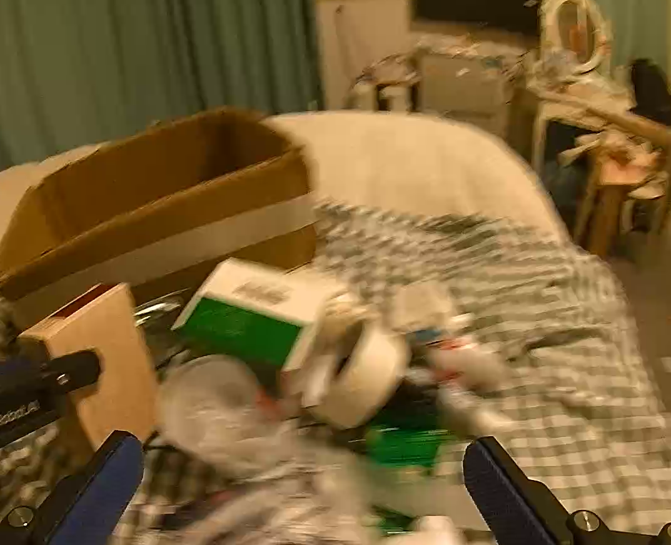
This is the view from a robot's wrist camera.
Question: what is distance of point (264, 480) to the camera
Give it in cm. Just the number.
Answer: 18.6

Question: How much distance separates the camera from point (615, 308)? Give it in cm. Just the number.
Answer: 31.4

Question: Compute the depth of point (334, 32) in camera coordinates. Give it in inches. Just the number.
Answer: 79.0

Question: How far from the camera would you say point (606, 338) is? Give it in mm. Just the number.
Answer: 279

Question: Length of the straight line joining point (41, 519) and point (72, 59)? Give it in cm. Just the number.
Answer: 181.8

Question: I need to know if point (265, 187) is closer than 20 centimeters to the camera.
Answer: Nope

